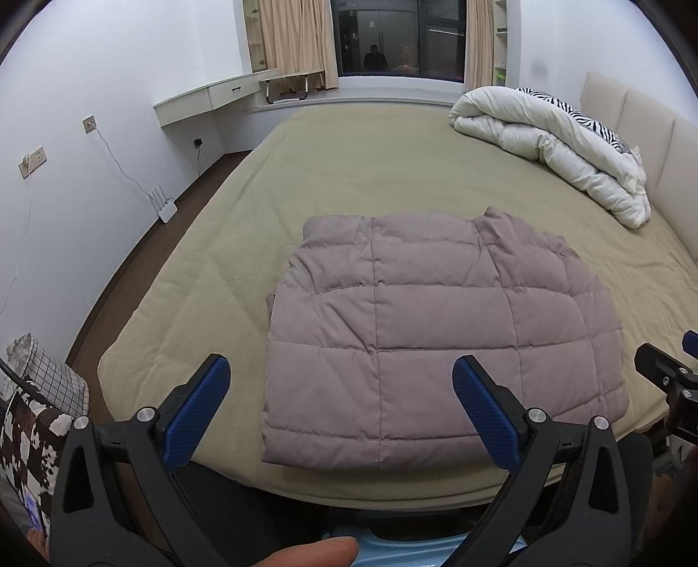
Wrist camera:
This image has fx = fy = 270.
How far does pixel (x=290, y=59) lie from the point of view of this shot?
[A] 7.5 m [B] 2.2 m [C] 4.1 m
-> [B]
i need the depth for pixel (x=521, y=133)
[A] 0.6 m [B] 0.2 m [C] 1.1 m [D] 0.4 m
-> [A]
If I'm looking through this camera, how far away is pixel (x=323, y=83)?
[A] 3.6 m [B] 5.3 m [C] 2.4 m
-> [C]
